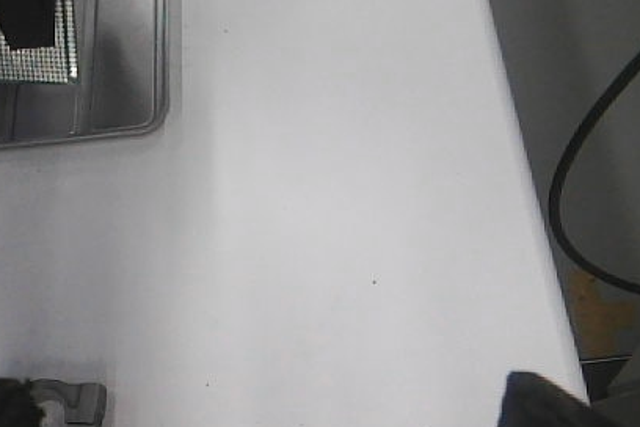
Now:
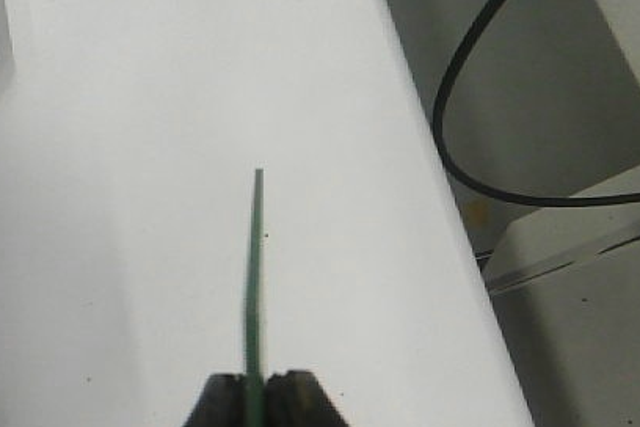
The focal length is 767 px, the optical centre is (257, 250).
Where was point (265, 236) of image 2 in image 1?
[373, 283]
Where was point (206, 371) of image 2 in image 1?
[307, 392]
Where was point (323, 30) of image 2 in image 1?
[448, 111]
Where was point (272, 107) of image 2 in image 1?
[393, 173]
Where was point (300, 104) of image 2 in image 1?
[419, 172]
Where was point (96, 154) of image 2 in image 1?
[238, 200]
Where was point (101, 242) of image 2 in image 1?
[232, 272]
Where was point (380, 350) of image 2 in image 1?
[466, 396]
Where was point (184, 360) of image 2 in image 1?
[289, 380]
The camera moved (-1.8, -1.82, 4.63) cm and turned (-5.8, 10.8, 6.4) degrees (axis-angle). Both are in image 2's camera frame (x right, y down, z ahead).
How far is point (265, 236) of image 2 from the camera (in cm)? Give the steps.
Match in image 1: (373, 283)
Lens distortion: small
With the camera's turn undone = (373, 283) rotated by (5.8, -10.8, -6.4) degrees = (226, 200)
Disparity in x = 226 - 265 = -39 px
Pixels from centre = 226 - 257 = -31 px
Depth = (focal length × move right - pixels from centre × move ahead) / disparity = (767 × (-1.8) - (-31) × 4.63) / (-39) = (-1380.6 - (-143.53)) / (-39) = -1237.07 / (-39) = 31.7 cm
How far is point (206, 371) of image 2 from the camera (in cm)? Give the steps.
Match in image 1: (307, 392)
Lens distortion: small
With the camera's turn undone = (307, 392) rotated by (5.8, -10.8, -6.4) degrees = (173, 315)
Disparity in y = 315 - 371 = -56 px
Pixels from centre = 315 - 250 = 65 px
Depth = (focal length × move down - pixels from centre × move ahead) / disparity = (767 × (-1.82) - 65 × 4.63) / (-56) = (-1395.94 - 300.95) / (-56) = -1696.89 / (-56) = 30.3 cm
